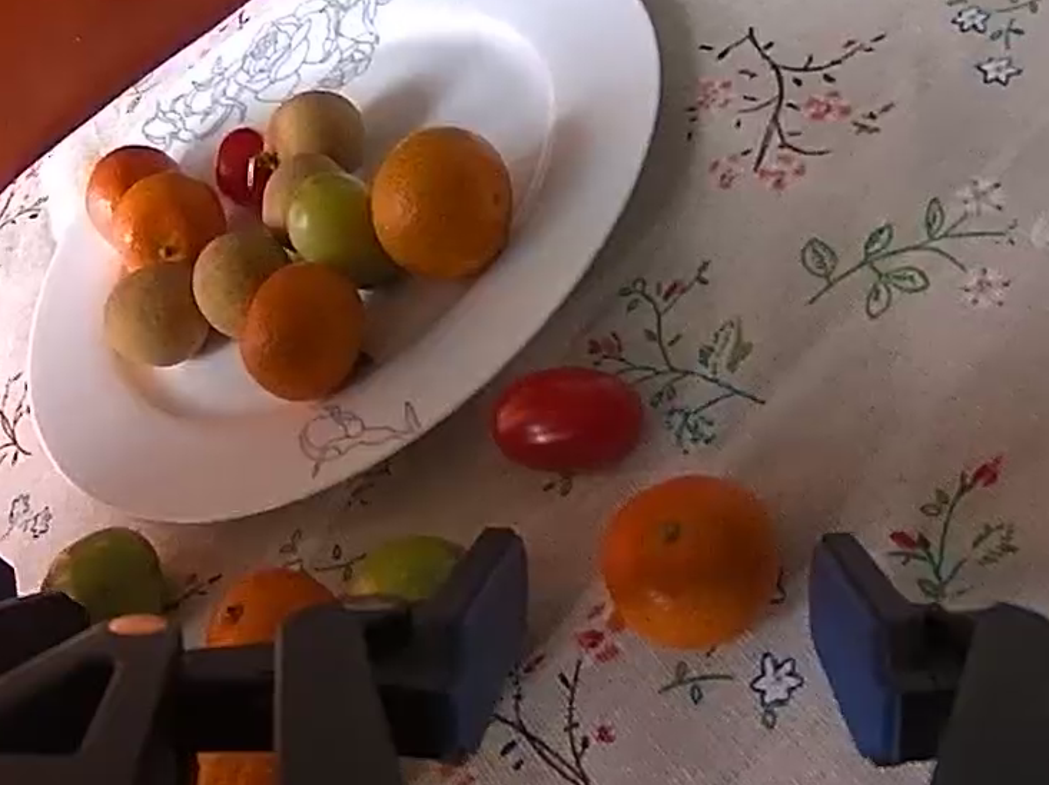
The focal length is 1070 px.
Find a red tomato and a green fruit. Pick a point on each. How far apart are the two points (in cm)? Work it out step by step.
Red tomato: pixel (554, 418), depth ≈ 20.2 cm
Green fruit: pixel (109, 572), depth ≈ 20.9 cm
Difference in the image plane ≈ 10.9 cm
Depth difference = 20.9 − 20.2 = 0.7 cm
Total distance = √(difference in the image plane² + depth difference²) = √(10.9² + 0.7²) = 10.9 cm
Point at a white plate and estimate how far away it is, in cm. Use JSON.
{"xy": [523, 43], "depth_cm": 29.0}
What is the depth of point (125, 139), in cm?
35.2
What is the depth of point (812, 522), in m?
0.19
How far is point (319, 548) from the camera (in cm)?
21.9
